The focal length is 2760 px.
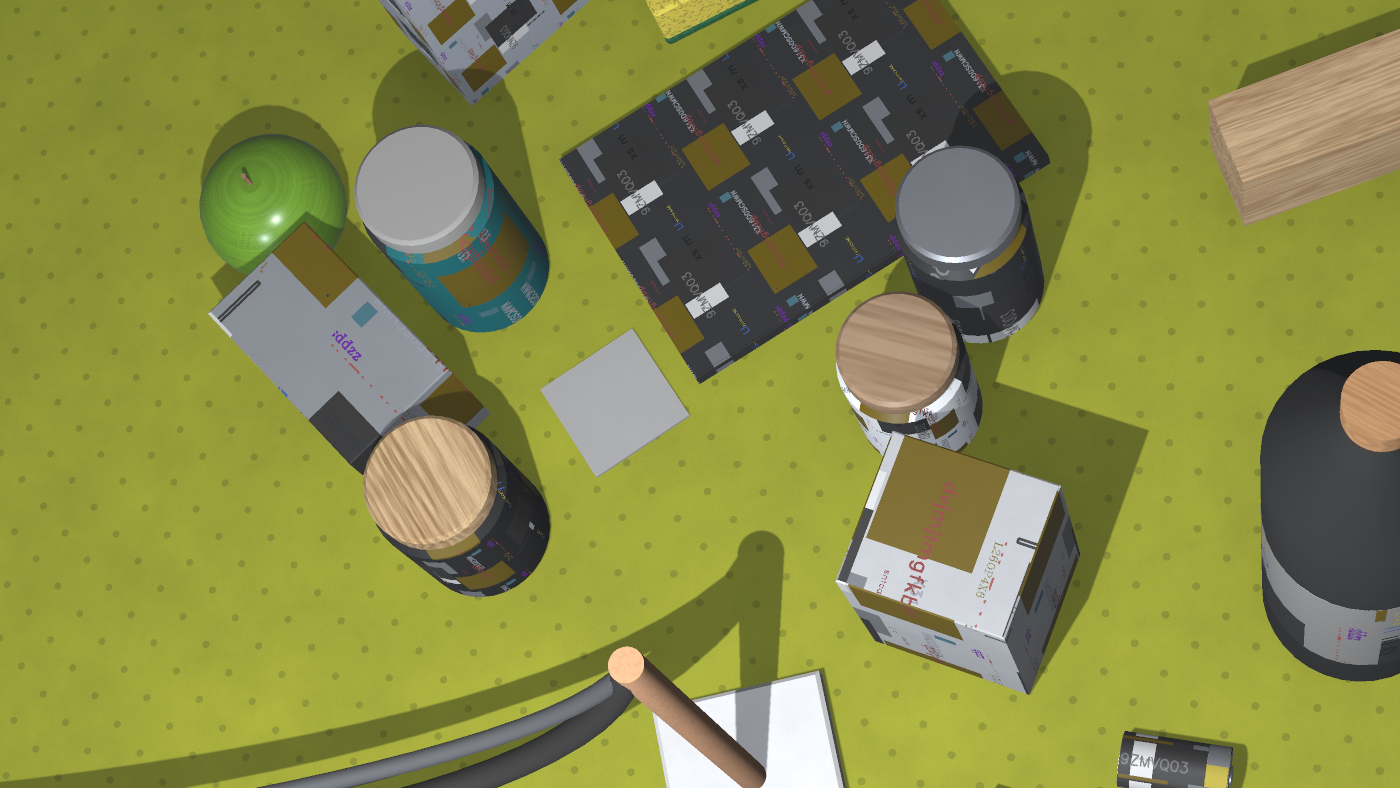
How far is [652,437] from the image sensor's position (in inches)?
54.36

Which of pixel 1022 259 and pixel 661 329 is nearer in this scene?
pixel 1022 259

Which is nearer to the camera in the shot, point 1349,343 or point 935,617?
point 935,617

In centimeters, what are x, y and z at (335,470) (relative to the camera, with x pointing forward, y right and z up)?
(141.1, -18.6, -3.9)

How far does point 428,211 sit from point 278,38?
24.3 centimetres

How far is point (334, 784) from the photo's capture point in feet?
3.749

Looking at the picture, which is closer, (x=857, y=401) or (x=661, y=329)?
(x=857, y=401)

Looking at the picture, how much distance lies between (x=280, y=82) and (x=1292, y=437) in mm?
645

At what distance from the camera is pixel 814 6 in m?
1.422

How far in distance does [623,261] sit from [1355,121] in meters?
0.367

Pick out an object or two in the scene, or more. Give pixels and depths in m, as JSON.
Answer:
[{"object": "battery", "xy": [1172, 763], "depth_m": 1.261}, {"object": "book", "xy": [788, 167], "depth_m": 1.400}]

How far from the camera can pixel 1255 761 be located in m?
1.280

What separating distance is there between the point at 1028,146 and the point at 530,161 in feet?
0.852

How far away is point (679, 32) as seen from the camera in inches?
56.47

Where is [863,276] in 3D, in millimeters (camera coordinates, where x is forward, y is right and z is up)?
(1380, 82, 59)

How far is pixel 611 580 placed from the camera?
136.6cm

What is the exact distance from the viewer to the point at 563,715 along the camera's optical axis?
1102 mm

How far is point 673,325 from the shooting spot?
1.387m
